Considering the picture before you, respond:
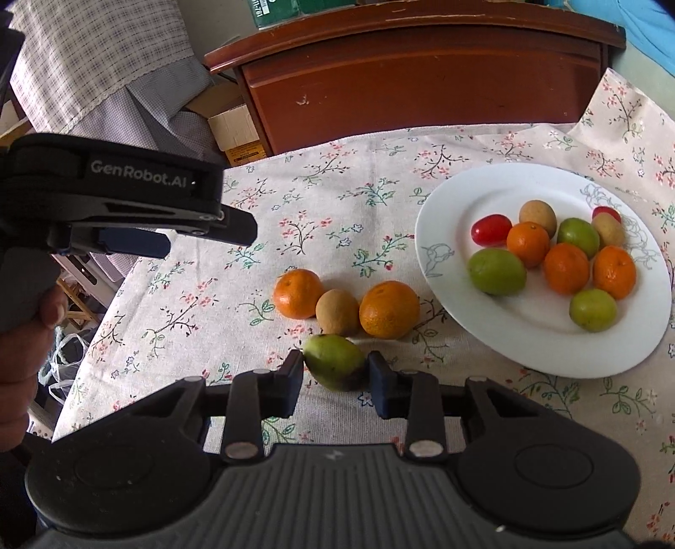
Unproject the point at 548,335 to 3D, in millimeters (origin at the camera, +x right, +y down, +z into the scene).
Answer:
(119, 28, 142)

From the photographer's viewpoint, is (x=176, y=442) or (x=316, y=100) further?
(x=316, y=100)

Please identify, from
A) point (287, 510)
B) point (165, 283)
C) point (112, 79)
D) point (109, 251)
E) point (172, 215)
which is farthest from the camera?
point (112, 79)

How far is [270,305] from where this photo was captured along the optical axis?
0.730ft

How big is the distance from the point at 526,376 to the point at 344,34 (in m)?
0.329

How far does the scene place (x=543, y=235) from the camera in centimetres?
16.4

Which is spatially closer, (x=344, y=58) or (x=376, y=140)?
(x=344, y=58)

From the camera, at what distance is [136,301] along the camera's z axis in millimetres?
264

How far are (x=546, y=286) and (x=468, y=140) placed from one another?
0.216m

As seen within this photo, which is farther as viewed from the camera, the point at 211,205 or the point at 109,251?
the point at 109,251

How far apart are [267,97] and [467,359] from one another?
0.344 metres

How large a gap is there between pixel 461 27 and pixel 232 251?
32.6 cm

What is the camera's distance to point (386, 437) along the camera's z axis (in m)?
0.141

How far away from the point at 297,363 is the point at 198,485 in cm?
7.9

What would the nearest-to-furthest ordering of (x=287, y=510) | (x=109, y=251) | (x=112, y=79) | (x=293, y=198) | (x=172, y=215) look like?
(x=287, y=510)
(x=172, y=215)
(x=109, y=251)
(x=293, y=198)
(x=112, y=79)

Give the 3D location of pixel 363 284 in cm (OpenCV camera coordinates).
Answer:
(2.0, 0.1, 21.1)

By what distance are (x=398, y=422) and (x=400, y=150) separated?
267mm

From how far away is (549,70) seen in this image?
0.226 meters

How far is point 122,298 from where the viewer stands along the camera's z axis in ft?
0.884

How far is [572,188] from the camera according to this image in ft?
0.681

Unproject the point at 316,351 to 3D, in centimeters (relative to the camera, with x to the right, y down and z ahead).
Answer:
(-0.7, 3.0, 13.8)

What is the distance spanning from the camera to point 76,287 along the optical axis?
0.655 meters

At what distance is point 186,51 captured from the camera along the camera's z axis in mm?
461
